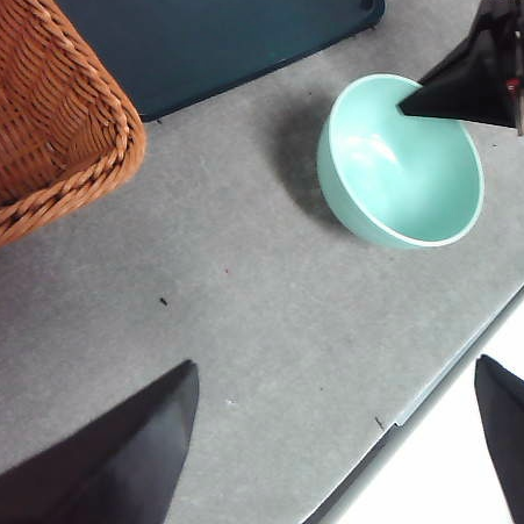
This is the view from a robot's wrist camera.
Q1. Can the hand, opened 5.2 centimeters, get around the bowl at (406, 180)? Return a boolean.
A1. False

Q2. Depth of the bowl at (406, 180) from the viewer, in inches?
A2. 15.9 inches.

